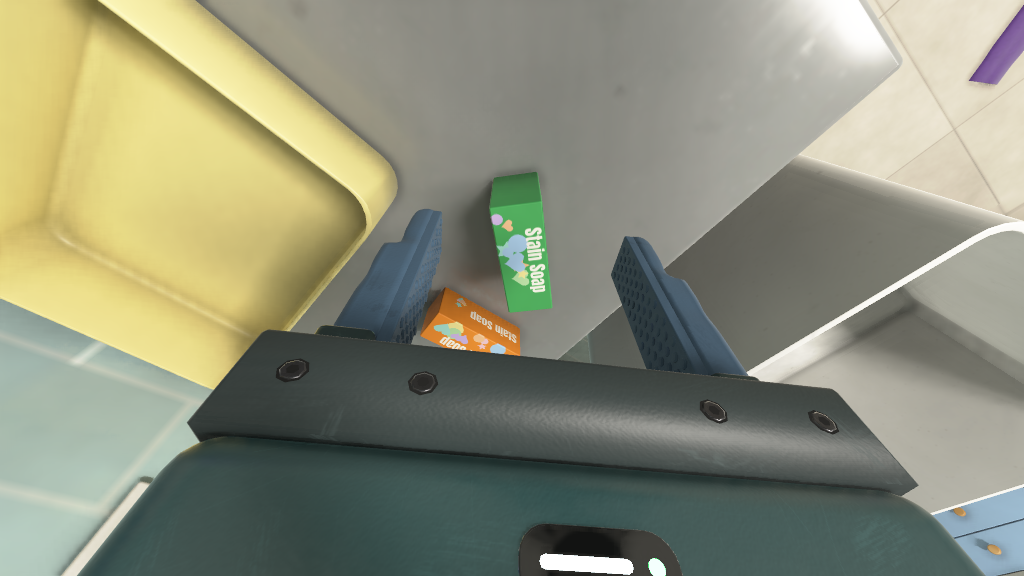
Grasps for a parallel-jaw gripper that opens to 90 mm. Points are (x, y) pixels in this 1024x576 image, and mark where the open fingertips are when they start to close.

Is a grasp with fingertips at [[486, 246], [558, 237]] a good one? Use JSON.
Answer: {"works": true}

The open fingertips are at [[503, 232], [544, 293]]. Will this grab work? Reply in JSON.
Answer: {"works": false, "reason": "finger_hits_object"}

